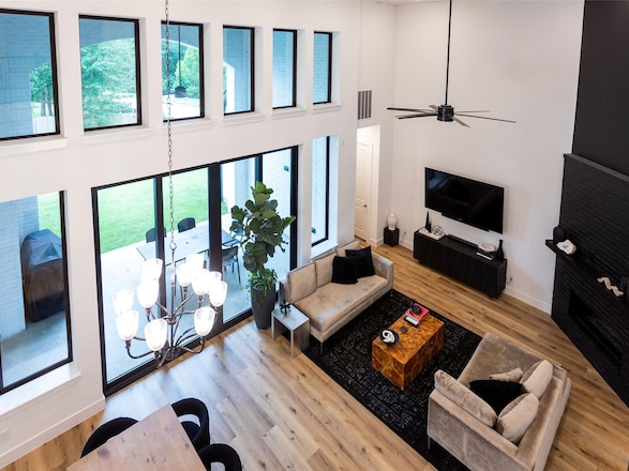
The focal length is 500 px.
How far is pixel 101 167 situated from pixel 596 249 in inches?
238

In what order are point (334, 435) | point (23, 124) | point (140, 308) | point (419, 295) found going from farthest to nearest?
point (419, 295), point (140, 308), point (334, 435), point (23, 124)

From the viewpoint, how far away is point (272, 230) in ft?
22.1

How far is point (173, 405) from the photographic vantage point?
16.5ft

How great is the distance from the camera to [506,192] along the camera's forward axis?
7.94m

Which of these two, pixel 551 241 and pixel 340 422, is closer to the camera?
pixel 340 422

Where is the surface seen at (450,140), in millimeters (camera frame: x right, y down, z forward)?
(2298, -1602, 8541)

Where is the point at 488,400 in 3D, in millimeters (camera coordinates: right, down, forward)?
(1737, 1657, 5068)

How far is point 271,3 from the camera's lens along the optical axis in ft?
21.4

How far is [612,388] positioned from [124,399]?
5.96m

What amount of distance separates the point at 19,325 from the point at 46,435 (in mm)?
1251

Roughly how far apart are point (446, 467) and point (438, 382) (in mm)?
892

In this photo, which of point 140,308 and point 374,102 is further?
point 374,102

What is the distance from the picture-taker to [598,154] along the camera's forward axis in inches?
250

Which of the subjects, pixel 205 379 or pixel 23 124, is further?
pixel 205 379

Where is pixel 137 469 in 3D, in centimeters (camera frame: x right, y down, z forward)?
(-150, 198, 422)

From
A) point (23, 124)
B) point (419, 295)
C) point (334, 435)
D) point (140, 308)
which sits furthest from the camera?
point (419, 295)

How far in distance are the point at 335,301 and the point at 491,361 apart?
228cm

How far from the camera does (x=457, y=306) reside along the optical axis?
8064 millimetres

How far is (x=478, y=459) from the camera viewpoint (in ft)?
15.9

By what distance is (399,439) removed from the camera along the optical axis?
18.1ft

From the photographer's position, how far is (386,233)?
999 centimetres

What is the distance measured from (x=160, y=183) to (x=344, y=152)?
3454 millimetres
